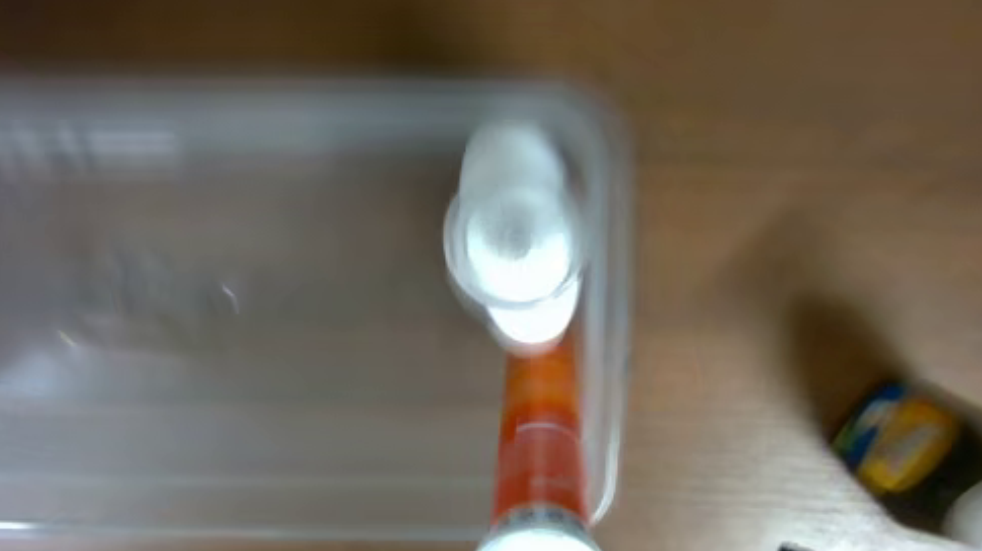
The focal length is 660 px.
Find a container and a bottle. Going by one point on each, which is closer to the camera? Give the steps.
Container: at (209, 365), depth ≈ 29.4 cm
Bottle: at (916, 452), depth ≈ 24.0 cm
Comparison: 24.0 < 29.4
Answer: bottle
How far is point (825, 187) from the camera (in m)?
0.275
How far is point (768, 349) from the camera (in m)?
0.291
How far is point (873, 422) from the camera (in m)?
0.273
